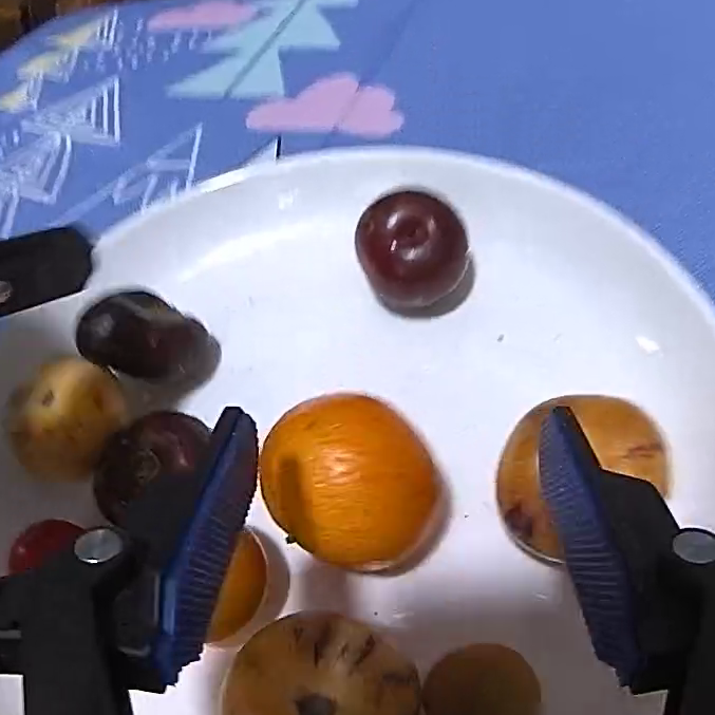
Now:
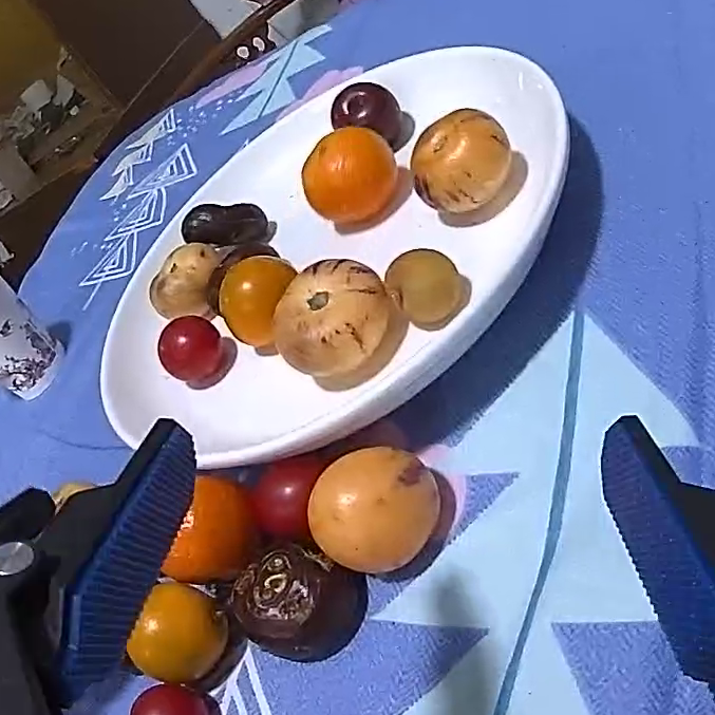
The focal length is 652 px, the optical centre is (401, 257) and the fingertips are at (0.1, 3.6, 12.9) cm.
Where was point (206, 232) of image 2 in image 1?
[113, 344]
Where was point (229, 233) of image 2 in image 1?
[148, 359]
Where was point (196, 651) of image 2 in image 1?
out of view
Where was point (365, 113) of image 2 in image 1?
[421, 253]
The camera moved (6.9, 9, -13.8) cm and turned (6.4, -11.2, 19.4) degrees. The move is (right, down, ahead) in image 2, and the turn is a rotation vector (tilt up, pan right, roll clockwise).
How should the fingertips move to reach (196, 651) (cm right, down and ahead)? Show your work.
In image 1: out of view, so can't triangulate
Depth ≈ 17.9 cm
Right of the camera ≈ -6.8 cm
Down from the camera ≈ 13.0 cm
From the fingertips = (right, down, depth) - fingertips = (-6.8, 13.0, 17.9) - (0.1, 3.6, 12.9) = (-6.9, 9.4, 5.0) cm
Would the fingertips close on that exact spot? no
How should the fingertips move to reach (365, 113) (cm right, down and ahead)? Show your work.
In image 1: (421, 253)
Lens distortion: small
Without the rotation = (421, 253) rotated by (-6.4, 11.2, -19.4) degrees = (559, 297)
Parallax in x = 559 - 365 = 194 px
Pixels from centre = 559 - 401 = 158 px
Depth = (focal length × move right - pixels from centre × move ahead) / parallax = (652 × 6.9 - 158 × (-13.8)) / 194 = (4498.8 - (-2180.4)) / 194 = 6679.2 / 194 = 34.4 cm
Right of the camera = (x - centre x) × depth / focal length = (365 - 401) × 34.4 / 652 = -1.9 cm
Down from the camera = (y - centre y) × depth / focal length = (113 - 257) × 34.4 / 652 = -7.6 cm
From the fingertips = (right, down, depth) - fingertips = (-1.9, -7.6, 34.4) - (0.1, 3.6, 12.9) = (-2.0, -11.2, 21.5) cm
Would the fingertips close on that exact spot? no
